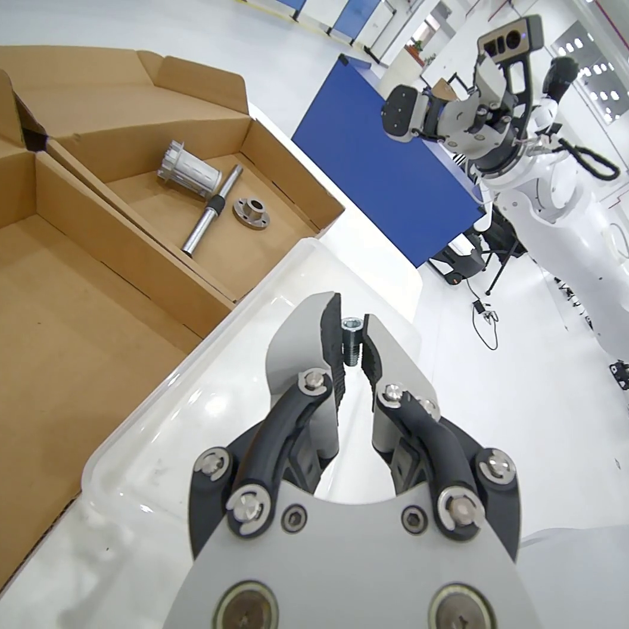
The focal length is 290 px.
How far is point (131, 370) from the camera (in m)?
0.233
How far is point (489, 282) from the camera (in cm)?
320.5
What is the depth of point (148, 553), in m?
0.185
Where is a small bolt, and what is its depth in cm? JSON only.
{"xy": [352, 347], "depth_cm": 12.7}
